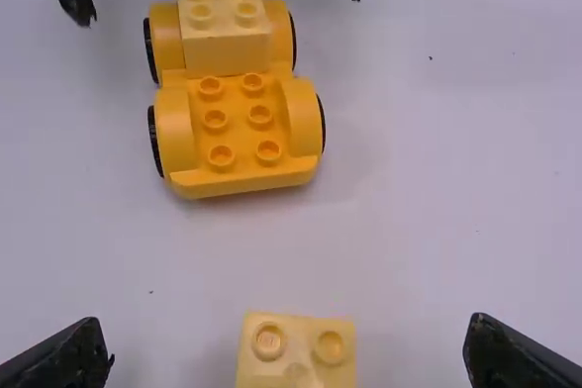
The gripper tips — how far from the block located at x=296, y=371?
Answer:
My estimate: 1.2 cm.
